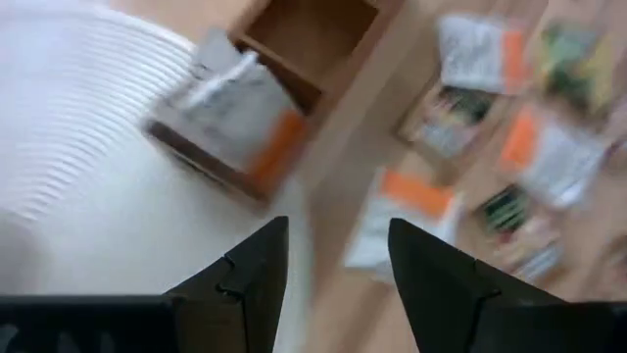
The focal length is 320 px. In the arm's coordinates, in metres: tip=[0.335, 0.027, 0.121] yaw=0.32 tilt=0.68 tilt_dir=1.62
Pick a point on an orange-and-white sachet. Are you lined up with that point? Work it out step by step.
Orange-and-white sachet: at (236, 113)
Spot straight below the gripper: (296, 257)
Error right in the image ≈ -0.043 m
Error up in the image ≈ 0.072 m
Image right, in the arm's axes = (cos(yaw), sin(yaw)) = (cos(0.32), sin(0.32)) = (0.949, 0.315)
Image up, in the arm's axes = (-sin(yaw), cos(yaw)) = (-0.315, 0.949)
Move = error right × image right + error up × image up = -0.043 × (0.949, 0.315) + 0.072 × (-0.315, 0.949) = (-0.063, 0.055) m
New position = tip + move = (0.335, 0.027) + (-0.063, 0.055) = (0.272, 0.082) m
Distance to move = √((-0.063)² + 0.055²) = 0.084 m
Lined up (within 0.02 m)? 0.084 ≥ 0.02, so no
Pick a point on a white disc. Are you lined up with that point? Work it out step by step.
White disc: at (79, 176)
Spot straight below the gripper: (296, 257)
Error right in the image ≈ -0.144 m
Error up in the image ≈ 0.050 m
Image right, in the arm's axes = (cos(yaw), sin(yaw)) = (cos(0.32), sin(0.32)) = (0.949, 0.315)
Image up, in the arm's axes = (-sin(yaw), cos(yaw)) = (-0.315, 0.949)
Move = error right × image right + error up × image up = -0.144 × (0.949, 0.315) + 0.050 × (-0.315, 0.949) = (-0.152, 0.002) m
New position = tip + move = (0.335, 0.027) + (-0.152, 0.002) = (0.183, 0.029) m
Distance to move = √((-0.152)² + 0.002²) = 0.152 m
Lined up (within 0.02 m)? 0.152 ≥ 0.02, so no
